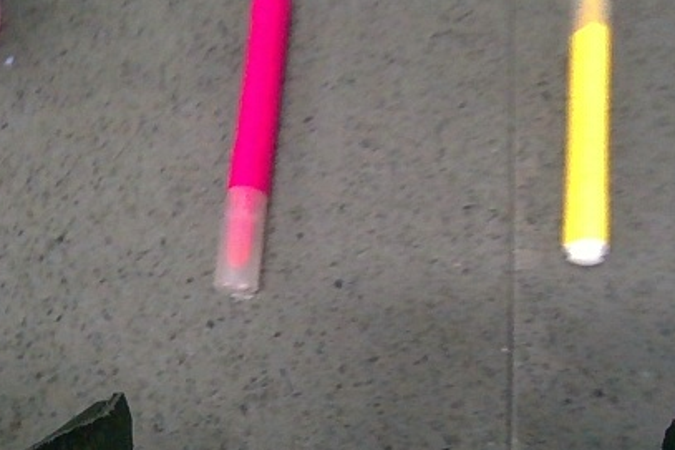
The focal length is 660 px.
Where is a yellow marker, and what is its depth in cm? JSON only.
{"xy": [586, 201], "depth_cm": 23.5}
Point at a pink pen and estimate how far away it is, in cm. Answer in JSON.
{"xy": [269, 22], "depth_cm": 26.0}
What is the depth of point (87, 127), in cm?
25.3
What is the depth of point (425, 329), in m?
0.232
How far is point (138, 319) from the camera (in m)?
0.230
